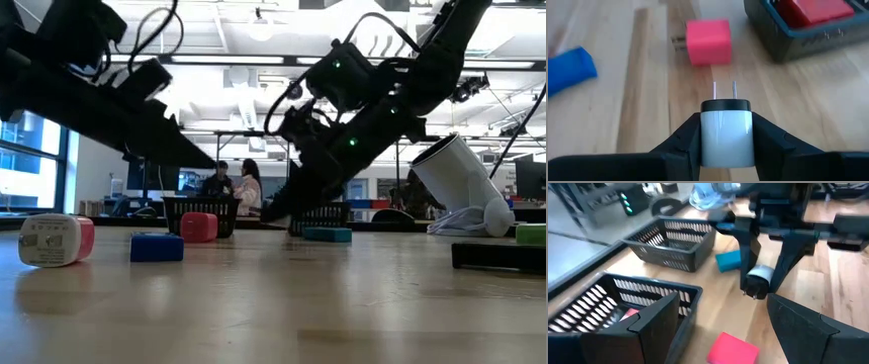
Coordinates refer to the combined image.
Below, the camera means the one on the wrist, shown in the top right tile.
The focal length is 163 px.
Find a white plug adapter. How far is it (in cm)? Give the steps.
Location: (727, 143)
Edge pixels: (725, 99), (728, 167)
Apparent size = sqrt((728 - 725)^2 + (167 - 99)^2) = 68 px
Real size ≈ 3.3 cm
Distance = focal length * real size / apparent size = 163 * 3.3 / 68 = 7.9 cm
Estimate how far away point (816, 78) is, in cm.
15.1
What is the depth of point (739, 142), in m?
0.079
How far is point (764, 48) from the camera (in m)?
0.173
